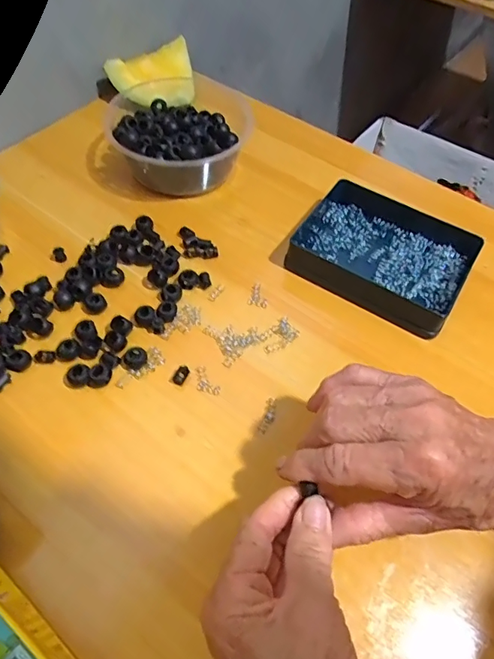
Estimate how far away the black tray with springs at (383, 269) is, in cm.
40.9
